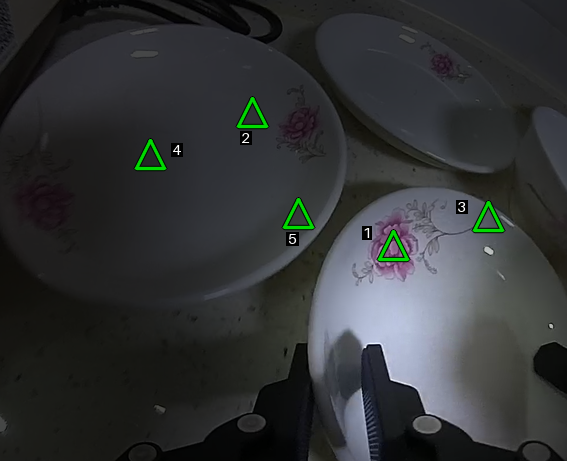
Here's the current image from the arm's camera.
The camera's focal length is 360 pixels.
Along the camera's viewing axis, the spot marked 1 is fourteen centimetres out.
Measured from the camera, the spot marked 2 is sixteen centimetres away.
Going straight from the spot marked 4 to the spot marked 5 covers seven centimetres.
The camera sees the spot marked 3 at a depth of fifteen centimetres.
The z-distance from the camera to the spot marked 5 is thirteen centimetres.
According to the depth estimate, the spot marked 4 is fourteen centimetres from the camera.
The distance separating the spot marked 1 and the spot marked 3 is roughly five centimetres.
